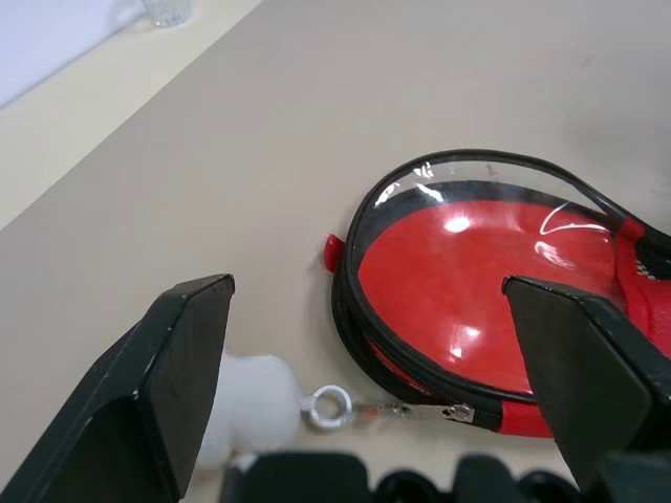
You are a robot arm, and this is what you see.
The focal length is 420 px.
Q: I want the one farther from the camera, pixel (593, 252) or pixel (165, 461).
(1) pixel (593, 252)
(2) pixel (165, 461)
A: 1
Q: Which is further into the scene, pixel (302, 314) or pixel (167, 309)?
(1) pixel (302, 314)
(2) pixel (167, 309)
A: 1
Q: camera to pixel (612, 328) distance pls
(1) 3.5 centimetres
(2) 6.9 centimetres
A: 2
